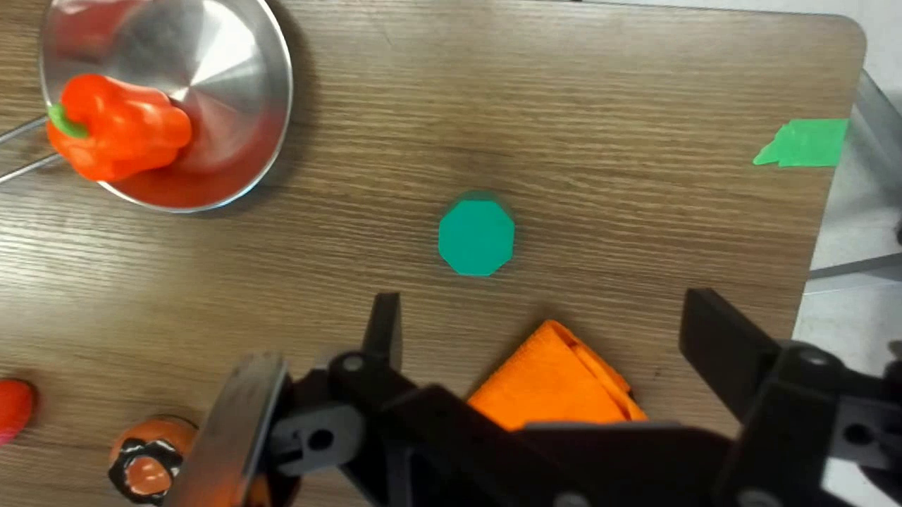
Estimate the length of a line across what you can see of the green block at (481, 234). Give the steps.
Actual span ~ 4.0 cm
Opposite edges: (438, 234), (514, 234)
Span in pixels = 514 - 438 = 76 px
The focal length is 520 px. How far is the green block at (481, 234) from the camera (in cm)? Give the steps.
Depth = focal length * actual span / span in pixels = 520 * 4.0 / 76 = 27.4 cm
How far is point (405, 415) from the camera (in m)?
0.090
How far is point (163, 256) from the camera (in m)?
0.315
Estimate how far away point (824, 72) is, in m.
0.265
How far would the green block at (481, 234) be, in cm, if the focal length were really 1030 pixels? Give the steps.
Depth = focal length * actual span / span in pixels = 1030 * 4.0 / 76 = 54.2 cm
